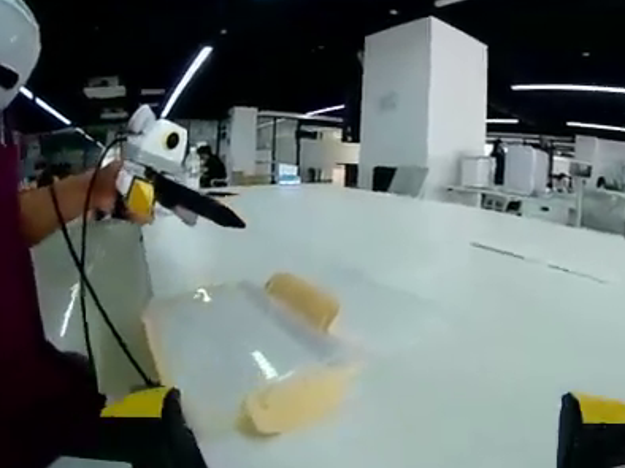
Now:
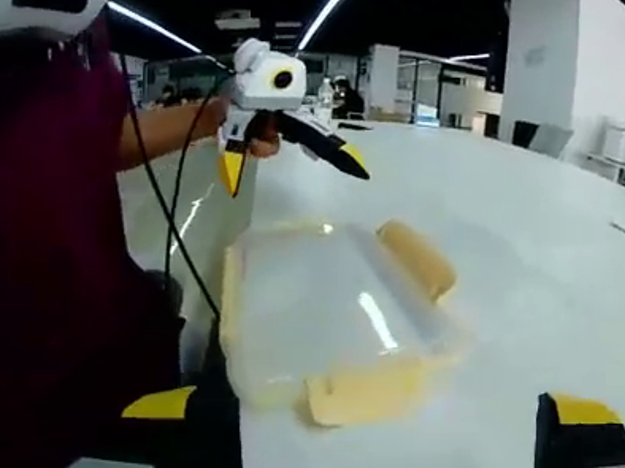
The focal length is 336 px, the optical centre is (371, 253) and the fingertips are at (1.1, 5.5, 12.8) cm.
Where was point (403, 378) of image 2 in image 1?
[322, 390]
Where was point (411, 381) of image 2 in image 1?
[328, 391]
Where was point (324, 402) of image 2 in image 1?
[262, 415]
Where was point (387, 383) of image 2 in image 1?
[310, 395]
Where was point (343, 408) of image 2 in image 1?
[278, 419]
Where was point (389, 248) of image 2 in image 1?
[277, 296]
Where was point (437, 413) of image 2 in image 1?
[353, 415]
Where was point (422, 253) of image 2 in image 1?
[310, 294]
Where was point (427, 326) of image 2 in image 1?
[324, 349]
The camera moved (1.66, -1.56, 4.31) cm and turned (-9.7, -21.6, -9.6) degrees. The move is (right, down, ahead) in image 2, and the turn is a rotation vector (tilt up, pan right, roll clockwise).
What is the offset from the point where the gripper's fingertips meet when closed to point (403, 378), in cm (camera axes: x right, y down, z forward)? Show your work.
Match in image 1: (322, 390)
Lens distortion: small
Without the rotation = (322, 390) rotated by (9.7, 21.6, 9.6) degrees = (433, 329)
Disparity in y = 329 − 378 = -49 px
Pixels from centre = 329 − 253 = 76 px
Depth = (focal length × move down − pixels from centre × move ahead) / disparity = (336 × (-1.56) − 76 × 4.31) / (-49) = (-524.16 − 327.56) / (-49) = -851.72 / (-49) = 17.4 cm
Right of the camera ≈ 1.8 cm
Down from the camera ≈ 6.8 cm
Offset = (right, down, depth) − fingertips = (1.8, 6.8, 17.4) − (1.1, 5.5, 12.8) = (0.7, 1.3, 4.6) cm
Between the fingers? no
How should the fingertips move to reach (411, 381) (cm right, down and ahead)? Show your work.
Match in image 1: (328, 391)
Lens distortion: small
Without the rotation = (328, 391) rotated by (9.7, 21.6, 9.6) degrees = (438, 331)
Disparity in y = 331 − 381 = -50 px
Pixels from centre = 331 − 253 = 78 px
Depth = (focal length × move down − pixels from centre × move ahead) / disparity = (336 × (-1.56) − 78 × 4.31) / (-50) = (-524.16 − 336.18) / (-50) = -860.34 / (-50) = 17.2 cm
Right of the camera ≈ 2.2 cm
Down from the camera ≈ 7.0 cm
Offset = (right, down, depth) − fingertips = (2.2, 7.0, 17.2) − (1.1, 5.5, 12.8) = (1.1, 1.5, 4.4) cm
Between the fingers? no
